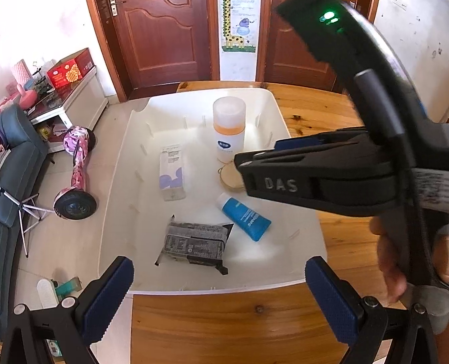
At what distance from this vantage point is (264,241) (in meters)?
0.275

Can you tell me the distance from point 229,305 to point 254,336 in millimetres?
55

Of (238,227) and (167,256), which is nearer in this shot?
(167,256)

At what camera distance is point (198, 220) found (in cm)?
29.3

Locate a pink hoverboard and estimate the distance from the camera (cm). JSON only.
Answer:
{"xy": [76, 170], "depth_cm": 97.7}

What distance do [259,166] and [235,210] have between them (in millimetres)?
190

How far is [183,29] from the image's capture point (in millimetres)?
1286

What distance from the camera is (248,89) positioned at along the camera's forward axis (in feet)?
1.096

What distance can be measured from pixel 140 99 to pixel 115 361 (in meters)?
1.886

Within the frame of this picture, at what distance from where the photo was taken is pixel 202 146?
37.2cm

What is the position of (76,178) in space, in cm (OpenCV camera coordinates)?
(-81.6, -3.9, 92.0)

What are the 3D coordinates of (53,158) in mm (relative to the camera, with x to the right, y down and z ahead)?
(-1419, -244, 1264)

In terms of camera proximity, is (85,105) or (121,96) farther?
(121,96)

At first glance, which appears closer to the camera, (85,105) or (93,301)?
(93,301)

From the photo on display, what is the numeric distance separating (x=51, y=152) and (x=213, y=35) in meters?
1.577

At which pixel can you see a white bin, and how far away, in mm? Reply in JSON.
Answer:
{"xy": [140, 159], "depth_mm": 325}

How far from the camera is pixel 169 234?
24.7 cm

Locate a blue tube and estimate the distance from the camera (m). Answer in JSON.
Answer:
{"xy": [246, 217], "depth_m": 0.278}

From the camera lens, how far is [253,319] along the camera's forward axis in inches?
8.55

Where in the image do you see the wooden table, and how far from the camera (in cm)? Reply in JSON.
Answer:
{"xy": [229, 332], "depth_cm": 20.8}

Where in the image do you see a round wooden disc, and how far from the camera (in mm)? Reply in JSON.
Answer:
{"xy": [229, 177], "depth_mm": 317}

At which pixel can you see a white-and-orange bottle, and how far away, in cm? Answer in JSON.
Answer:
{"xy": [229, 128], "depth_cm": 27.6}

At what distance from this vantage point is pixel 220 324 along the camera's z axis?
21.4 cm
